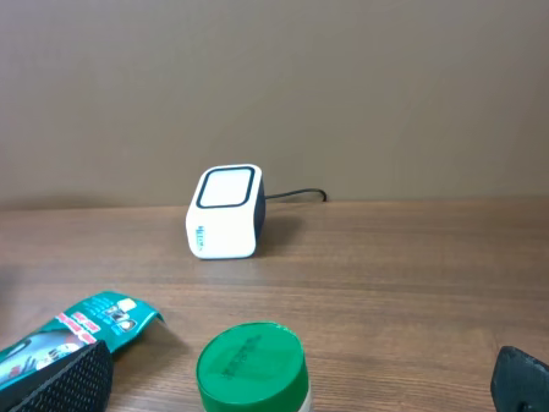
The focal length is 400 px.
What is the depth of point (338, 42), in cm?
53.0
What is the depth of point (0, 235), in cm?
68.3
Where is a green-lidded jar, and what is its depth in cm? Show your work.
Position in the image: (252, 372)
Edge pixels: (201, 392), (308, 377)
Span in the image = sqrt((308 - 201)^2 + (392 - 377)^2) = 108 px
True span ≈ 6.0 cm
Distance = focal length * true span / span in the image = 400 * 6.0 / 108 = 22.2 cm
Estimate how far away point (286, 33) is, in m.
0.538
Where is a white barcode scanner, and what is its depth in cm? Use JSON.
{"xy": [225, 215], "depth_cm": 49.7}
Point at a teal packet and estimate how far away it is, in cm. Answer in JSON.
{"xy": [108, 318], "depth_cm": 36.9}
